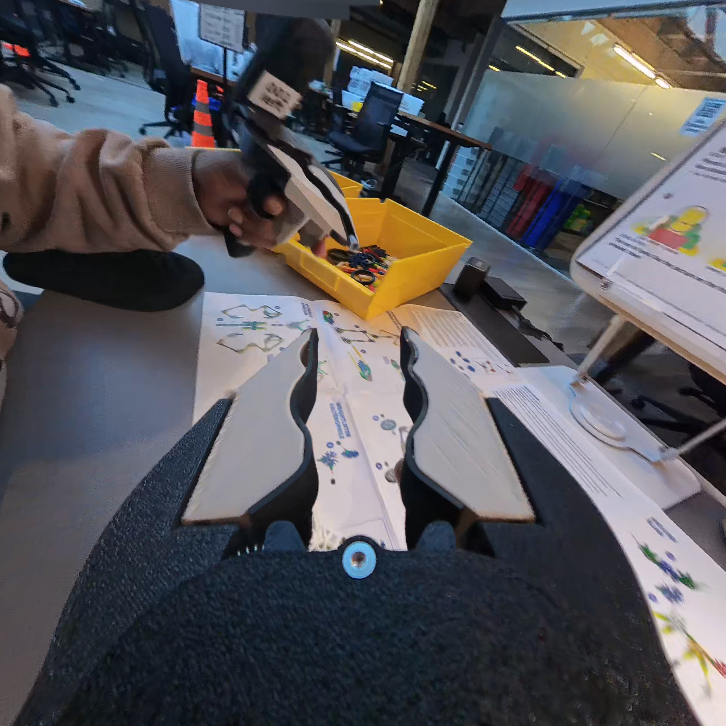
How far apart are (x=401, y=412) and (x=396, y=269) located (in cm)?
19.4

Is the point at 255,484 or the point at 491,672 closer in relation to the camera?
the point at 491,672

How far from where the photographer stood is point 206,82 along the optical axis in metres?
2.209

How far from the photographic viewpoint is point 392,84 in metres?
4.360

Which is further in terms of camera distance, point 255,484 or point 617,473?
point 617,473

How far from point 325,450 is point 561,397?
1.222 ft

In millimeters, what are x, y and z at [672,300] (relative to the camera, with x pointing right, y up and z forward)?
(328, 67, 323)

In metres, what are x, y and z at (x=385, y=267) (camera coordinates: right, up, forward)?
(0.046, 0.193, 0.612)

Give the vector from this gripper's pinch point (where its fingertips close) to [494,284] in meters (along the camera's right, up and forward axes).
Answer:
(0.290, 0.158, 0.519)

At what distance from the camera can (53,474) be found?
205mm

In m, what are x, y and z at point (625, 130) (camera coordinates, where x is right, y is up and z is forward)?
(2.864, 2.538, 3.327)

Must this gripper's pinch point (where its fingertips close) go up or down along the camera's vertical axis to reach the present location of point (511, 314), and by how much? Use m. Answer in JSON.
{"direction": "up", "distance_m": 0.087}

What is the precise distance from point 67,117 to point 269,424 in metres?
4.576

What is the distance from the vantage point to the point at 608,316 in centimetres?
315.8

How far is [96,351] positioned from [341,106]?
4330 mm

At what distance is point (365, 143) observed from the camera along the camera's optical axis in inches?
133.35

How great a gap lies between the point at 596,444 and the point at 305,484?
0.453 m

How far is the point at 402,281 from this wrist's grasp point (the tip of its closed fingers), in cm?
32.7

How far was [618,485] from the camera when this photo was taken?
0.335m

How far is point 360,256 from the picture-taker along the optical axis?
586 mm

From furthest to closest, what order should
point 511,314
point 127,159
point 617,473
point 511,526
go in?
point 511,314 → point 617,473 → point 127,159 → point 511,526

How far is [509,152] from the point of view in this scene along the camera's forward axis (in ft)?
15.278

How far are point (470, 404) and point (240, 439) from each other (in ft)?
0.214

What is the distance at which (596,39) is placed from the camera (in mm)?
3688

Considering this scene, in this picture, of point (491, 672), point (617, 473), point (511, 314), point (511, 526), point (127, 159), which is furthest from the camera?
point (511, 314)

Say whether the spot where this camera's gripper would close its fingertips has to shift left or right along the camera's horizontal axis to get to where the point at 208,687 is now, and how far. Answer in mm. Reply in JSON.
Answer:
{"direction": "left", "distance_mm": 20}

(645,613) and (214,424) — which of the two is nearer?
(645,613)
